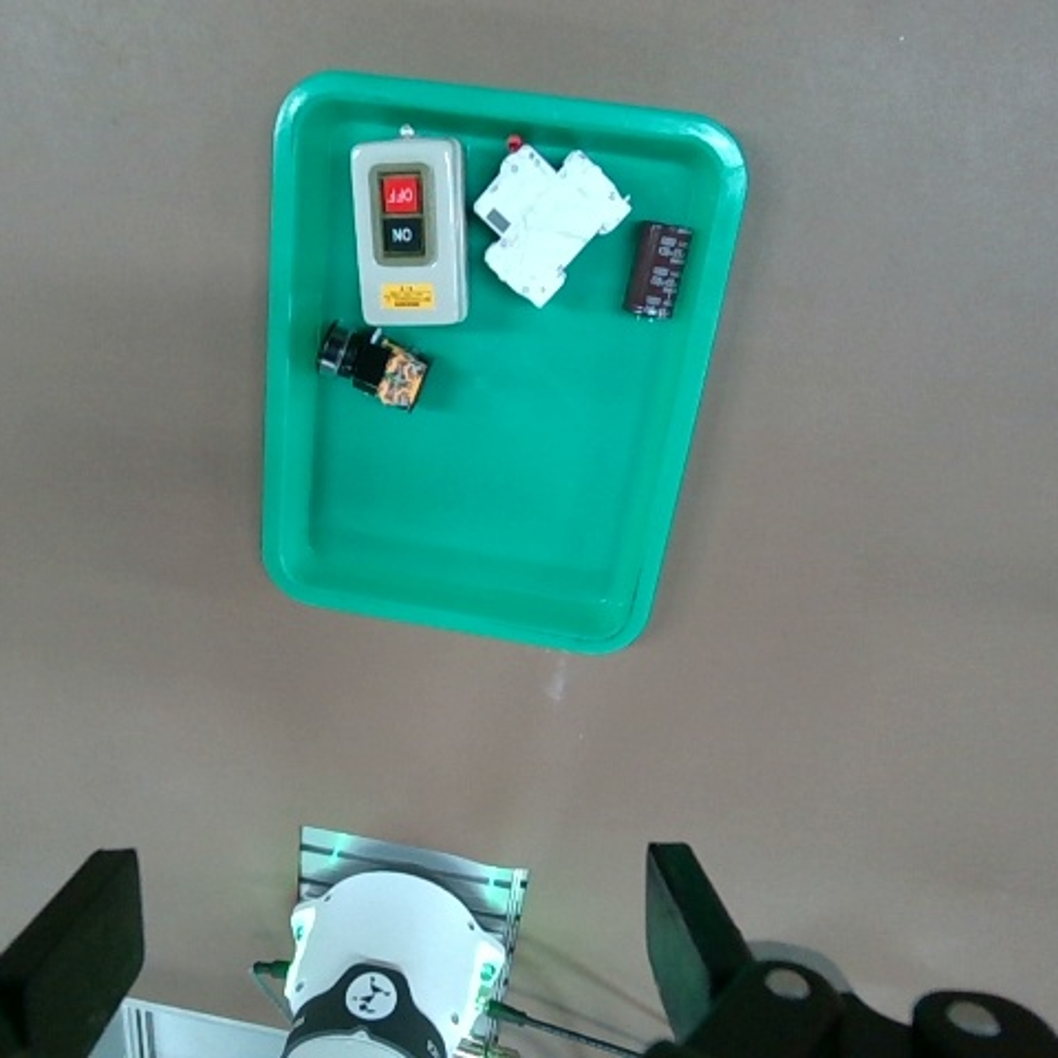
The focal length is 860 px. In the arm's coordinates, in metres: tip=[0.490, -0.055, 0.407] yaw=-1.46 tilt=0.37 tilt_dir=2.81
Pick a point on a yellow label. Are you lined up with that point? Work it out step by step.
Yellow label: at (397, 296)
Spot straight below the gripper: (540, 369)
Error right in the image: about -0.079 m
Error up in the image: about 0.052 m
Image right, in the arm's axes = (cos(yaw), sin(yaw)) = (cos(-1.46), sin(-1.46)) = (0.111, -0.994)
Image up, in the arm's axes = (-sin(yaw), cos(yaw)) = (0.994, 0.111)
Move = error right * image right + error up * image up = -0.079 * (0.111, -0.994) + 0.052 * (0.994, 0.111) = (0.043, 0.084) m
New position = tip + move = (0.490, -0.055) + (0.043, 0.084) = (0.533, 0.029) m
Distance to move = sqrt(0.043^2 + 0.084^2) = 0.094 m
Lined up (within 0.02 m)? 0.094 >= 0.02, so no
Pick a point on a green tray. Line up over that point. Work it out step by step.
Green tray: at (505, 512)
Spot straight below the gripper: (540, 369)
Error right in the image: about -0.021 m
Error up in the image: about -0.097 m
Image right, in the arm's axes = (cos(yaw), sin(yaw)) = (cos(-1.46), sin(-1.46)) = (0.111, -0.994)
Image up, in the arm's axes = (-sin(yaw), cos(yaw)) = (0.994, 0.111)
Move = error right * image right + error up * image up = -0.021 * (0.111, -0.994) + (-0.097) * (0.994, 0.111) = (-0.099, 0.010) m
New position = tip + move = (0.490, -0.055) + (-0.099, 0.010) = (0.391, -0.045) m
Distance to move = sqrt((-0.099)^2 + 0.010^2) = 0.100 m
Lined up already (within 0.02 m)? 0.100 >= 0.02, so no
